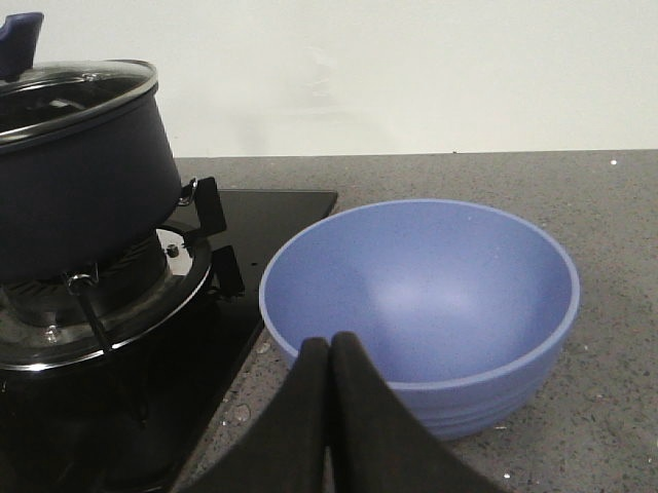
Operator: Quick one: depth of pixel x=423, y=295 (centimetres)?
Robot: 31.3
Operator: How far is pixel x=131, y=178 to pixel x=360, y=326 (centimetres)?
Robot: 16.3
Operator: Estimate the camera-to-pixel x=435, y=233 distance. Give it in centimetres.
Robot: 30.5
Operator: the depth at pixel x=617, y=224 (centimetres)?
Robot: 38.7
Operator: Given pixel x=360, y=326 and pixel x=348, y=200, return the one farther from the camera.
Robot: pixel x=348, y=200
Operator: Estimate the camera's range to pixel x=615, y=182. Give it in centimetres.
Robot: 44.1
